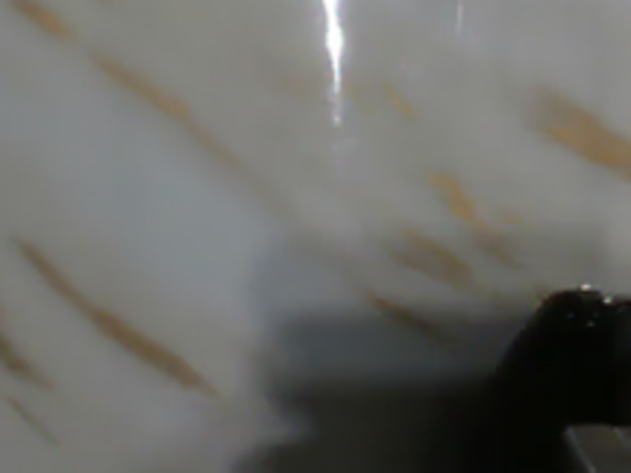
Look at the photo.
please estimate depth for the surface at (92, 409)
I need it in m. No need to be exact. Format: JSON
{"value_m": 0.40}

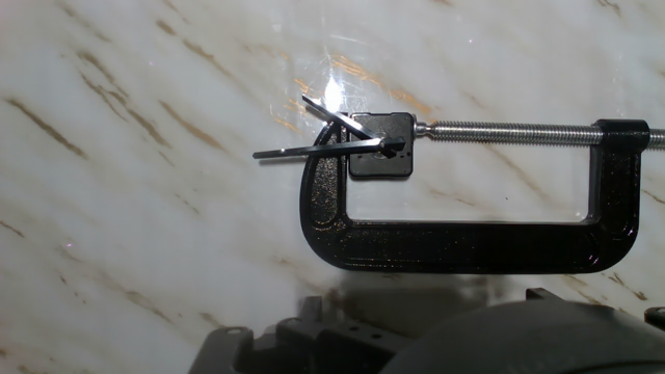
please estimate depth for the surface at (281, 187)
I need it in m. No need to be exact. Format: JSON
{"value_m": 0.43}

